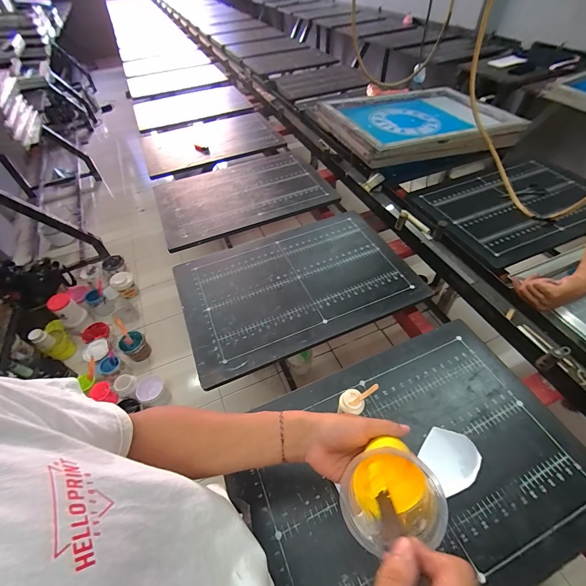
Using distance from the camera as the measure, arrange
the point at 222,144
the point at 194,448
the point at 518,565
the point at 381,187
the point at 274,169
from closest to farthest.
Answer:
the point at 194,448
the point at 518,565
the point at 381,187
the point at 274,169
the point at 222,144

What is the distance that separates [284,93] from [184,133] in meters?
0.599

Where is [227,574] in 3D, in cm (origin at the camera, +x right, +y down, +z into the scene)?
(-6.6, 28.4, 30.5)

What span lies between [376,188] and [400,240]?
0.219 metres

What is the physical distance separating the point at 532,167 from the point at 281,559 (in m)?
1.309

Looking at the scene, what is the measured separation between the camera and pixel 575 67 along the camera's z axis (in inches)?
59.52

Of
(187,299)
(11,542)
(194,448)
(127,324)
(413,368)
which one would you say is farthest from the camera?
(127,324)

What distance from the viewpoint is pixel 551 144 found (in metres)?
1.935

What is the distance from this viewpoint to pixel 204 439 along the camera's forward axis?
0.371 m

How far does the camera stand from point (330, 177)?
1157mm

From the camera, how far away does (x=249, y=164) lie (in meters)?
1.175

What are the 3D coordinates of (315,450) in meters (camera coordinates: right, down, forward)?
(0.028, 0.192, 0.366)

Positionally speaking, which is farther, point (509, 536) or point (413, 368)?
point (413, 368)

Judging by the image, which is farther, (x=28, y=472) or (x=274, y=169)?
(x=274, y=169)

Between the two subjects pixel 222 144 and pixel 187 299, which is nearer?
pixel 187 299

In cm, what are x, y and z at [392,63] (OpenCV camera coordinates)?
(69.3, -160.2, 210.2)

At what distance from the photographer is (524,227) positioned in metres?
0.867

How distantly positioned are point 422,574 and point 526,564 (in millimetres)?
412

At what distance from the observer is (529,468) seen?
516mm

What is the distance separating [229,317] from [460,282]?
0.589 m

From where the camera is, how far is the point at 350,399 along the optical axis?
1.787 feet

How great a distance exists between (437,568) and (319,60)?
2522mm

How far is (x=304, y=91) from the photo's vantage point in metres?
1.613
